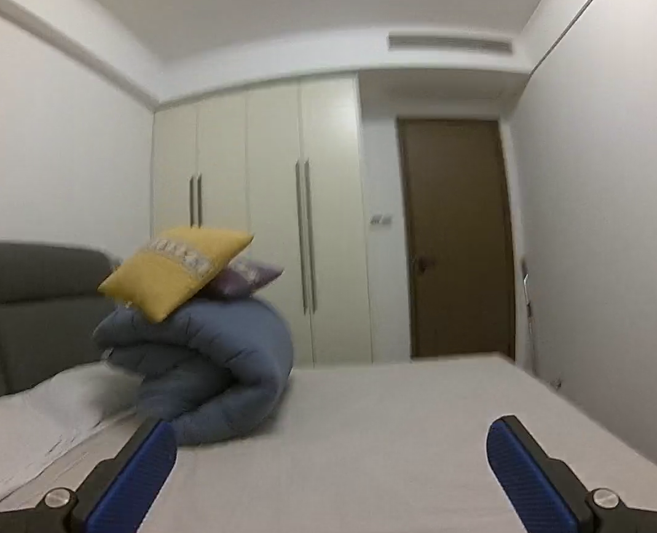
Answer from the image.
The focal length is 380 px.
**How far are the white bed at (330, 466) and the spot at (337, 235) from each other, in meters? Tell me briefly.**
Around 1.86 meters.

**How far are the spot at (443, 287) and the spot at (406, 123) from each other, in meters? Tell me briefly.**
Around 1.55 meters.

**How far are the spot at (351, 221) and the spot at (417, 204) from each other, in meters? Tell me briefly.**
Around 1.03 meters.

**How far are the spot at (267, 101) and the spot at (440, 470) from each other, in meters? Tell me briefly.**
Around 2.59 meters.

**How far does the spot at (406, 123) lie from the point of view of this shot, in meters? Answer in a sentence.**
It's roughly 3.33 meters from the lens.

